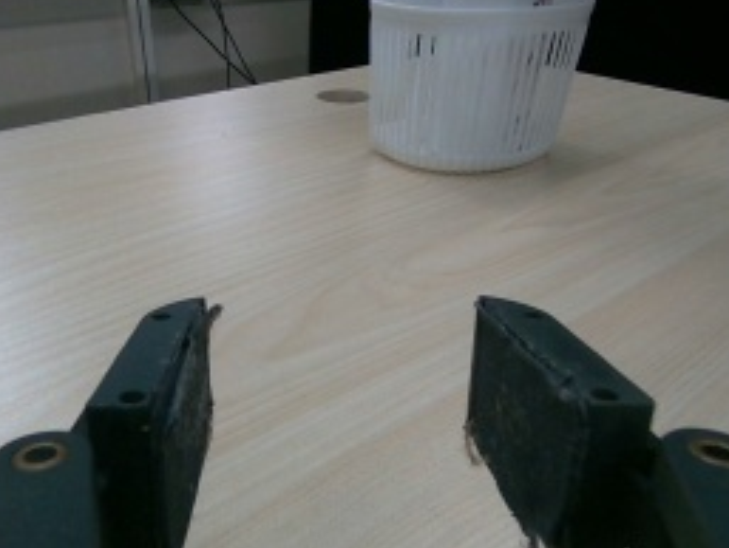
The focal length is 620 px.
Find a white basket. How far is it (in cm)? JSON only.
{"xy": [472, 66], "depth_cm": 33.9}
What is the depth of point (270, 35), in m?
1.816
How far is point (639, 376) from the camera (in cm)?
22.1
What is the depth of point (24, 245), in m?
0.308
